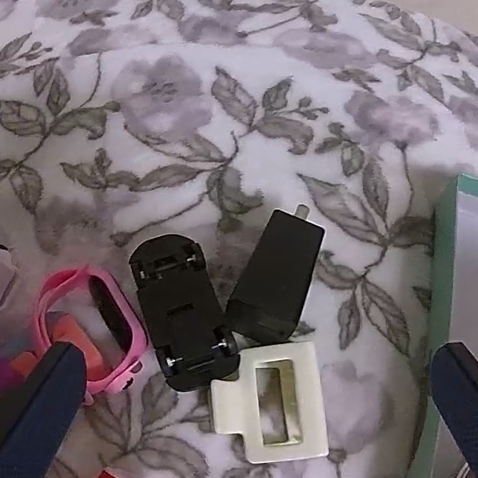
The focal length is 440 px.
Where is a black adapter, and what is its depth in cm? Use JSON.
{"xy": [266, 302], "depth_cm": 17.6}
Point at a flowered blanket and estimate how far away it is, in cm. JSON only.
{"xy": [72, 106], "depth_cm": 25.7}
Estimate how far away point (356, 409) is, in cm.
19.7
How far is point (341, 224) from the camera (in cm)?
24.3
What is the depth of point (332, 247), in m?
0.24
